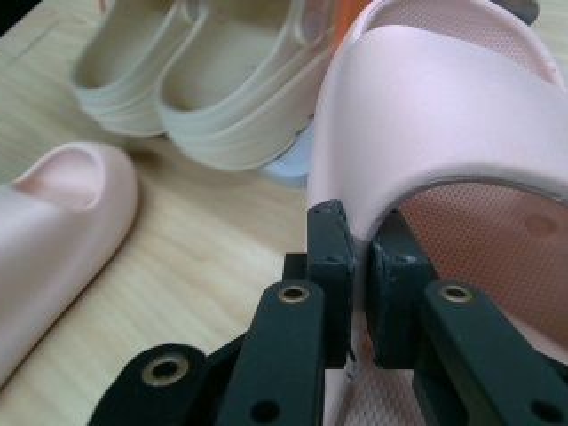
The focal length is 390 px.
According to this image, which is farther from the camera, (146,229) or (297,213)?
(146,229)

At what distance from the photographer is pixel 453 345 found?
0.183 ft

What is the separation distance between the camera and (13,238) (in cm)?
23.6

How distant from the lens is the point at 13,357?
0.26m

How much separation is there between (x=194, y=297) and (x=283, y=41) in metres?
0.16

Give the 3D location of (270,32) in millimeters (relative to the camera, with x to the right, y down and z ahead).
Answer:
(-9, -125, 269)

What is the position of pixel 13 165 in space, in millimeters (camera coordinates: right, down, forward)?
(-245, -43, 374)

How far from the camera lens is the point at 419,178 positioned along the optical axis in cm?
7.4

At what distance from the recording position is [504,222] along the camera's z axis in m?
0.13

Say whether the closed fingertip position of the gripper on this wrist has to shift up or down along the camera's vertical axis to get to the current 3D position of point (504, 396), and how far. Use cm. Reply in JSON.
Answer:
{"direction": "down", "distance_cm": 1.6}

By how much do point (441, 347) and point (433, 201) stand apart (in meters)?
0.09

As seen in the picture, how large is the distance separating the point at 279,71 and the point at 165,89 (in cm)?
7.4

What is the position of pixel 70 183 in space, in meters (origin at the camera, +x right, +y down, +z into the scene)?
(-0.153, -0.021, 0.293)

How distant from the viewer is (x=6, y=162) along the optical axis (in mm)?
381

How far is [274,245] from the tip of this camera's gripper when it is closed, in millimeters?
131

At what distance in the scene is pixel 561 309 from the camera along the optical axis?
0.11 m

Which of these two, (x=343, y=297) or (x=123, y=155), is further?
(x=123, y=155)

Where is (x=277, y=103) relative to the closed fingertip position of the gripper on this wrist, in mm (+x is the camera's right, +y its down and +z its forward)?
(-23, -71, 118)

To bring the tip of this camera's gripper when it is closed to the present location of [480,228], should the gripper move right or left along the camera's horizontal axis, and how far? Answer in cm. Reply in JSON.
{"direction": "right", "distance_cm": 5.0}

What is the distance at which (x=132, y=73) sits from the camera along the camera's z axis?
0.853 ft

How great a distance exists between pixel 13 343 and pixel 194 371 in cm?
25.6

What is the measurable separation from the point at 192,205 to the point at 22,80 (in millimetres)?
312

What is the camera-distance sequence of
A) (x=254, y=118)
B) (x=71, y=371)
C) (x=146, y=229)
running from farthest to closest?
1. (x=146, y=229)
2. (x=71, y=371)
3. (x=254, y=118)

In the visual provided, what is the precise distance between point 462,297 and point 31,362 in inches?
11.22

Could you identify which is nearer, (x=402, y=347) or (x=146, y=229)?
(x=402, y=347)

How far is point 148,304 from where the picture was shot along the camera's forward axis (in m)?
0.25

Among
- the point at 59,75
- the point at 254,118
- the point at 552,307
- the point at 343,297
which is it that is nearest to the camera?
the point at 343,297
